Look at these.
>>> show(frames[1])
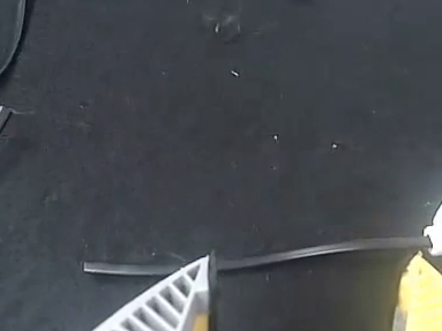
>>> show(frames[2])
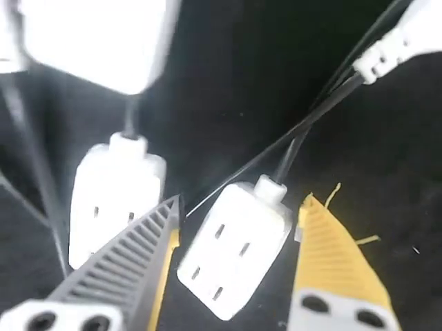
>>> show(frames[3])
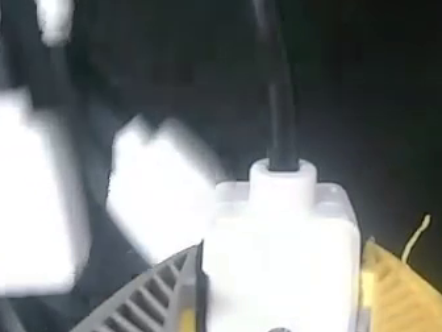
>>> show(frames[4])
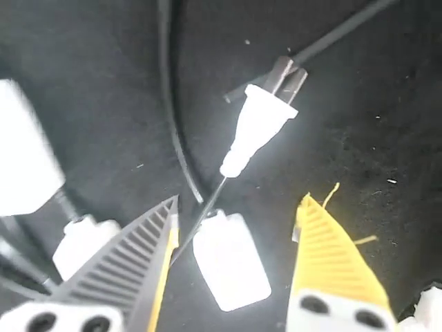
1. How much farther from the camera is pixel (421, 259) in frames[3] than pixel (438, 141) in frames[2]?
8.1 cm
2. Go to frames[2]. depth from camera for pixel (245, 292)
Approx. 13.4 cm
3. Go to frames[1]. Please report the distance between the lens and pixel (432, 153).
Approx. 23.3 cm
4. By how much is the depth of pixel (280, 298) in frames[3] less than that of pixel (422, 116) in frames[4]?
2.2 cm
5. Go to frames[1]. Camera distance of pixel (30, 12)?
Approx. 30.4 cm
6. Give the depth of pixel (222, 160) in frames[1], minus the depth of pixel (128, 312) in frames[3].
12.7 cm
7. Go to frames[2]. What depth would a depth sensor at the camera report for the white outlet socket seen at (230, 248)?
Approx. 13.3 cm
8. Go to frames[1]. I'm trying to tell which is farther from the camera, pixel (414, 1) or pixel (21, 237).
Pixel (414, 1)
